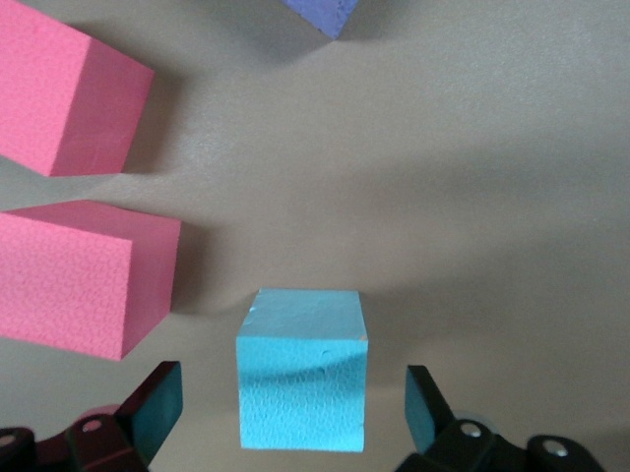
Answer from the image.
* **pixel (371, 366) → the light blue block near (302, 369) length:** 3.2 in.
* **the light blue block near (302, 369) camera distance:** 6.7 in.
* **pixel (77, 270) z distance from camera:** 6.6 in.
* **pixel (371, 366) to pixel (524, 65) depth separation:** 1.5 in.
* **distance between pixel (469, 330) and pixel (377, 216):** 3.6 in.
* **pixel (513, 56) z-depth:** 7.8 in.
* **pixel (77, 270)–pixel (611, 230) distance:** 11.0 in.
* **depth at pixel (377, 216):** 8.6 in.
